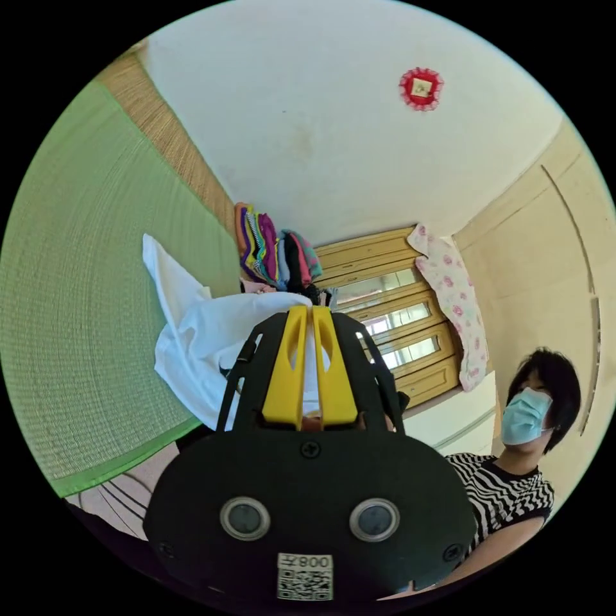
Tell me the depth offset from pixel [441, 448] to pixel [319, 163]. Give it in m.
-0.66 m

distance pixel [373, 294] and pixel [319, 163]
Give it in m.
1.28 m

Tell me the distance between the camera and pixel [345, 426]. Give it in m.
0.06 m

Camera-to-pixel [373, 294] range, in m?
1.77 m

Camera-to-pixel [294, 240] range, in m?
1.37 m

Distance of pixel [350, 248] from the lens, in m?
1.80 m

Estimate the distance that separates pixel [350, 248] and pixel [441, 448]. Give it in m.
2.61 m

